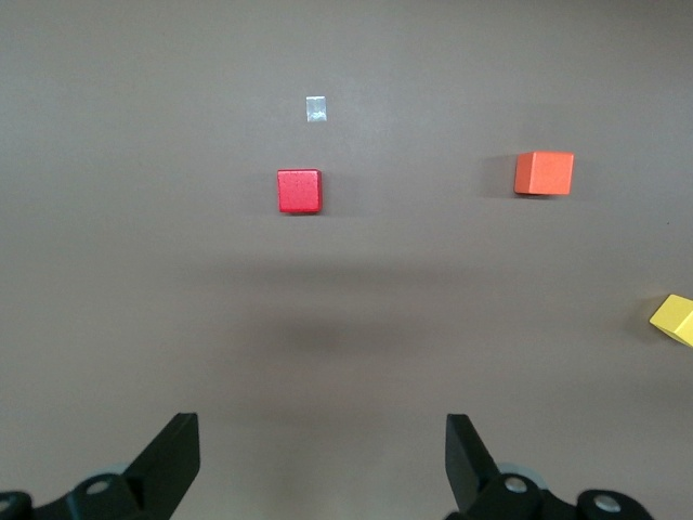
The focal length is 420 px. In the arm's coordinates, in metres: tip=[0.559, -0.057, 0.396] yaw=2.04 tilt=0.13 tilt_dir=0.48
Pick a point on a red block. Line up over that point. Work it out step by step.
Red block: at (299, 186)
Going straight down, the gripper lands at: (341, 245)
Offset right in the image: about -0.046 m
Offset up in the image: about 0.079 m
Image right, in the arm's axes = (cos(yaw), sin(yaw)) = (cos(2.04), sin(2.04)) = (-0.452, 0.892)
Image up, in the arm's axes = (-sin(yaw), cos(yaw)) = (-0.892, -0.452)
Move = offset right * image right + offset up * image up = -0.046 * (-0.452, 0.892) + 0.079 * (-0.892, -0.452) = (-0.050, -0.077) m
New position = tip + move = (0.559, -0.057) + (-0.050, -0.077) = (0.509, -0.134) m
Distance to move = sqrt((-0.050)^2 + (-0.077)^2) = 0.092 m
Lined up before moving (within 0.02 m)? 0.092 >= 0.02, so no
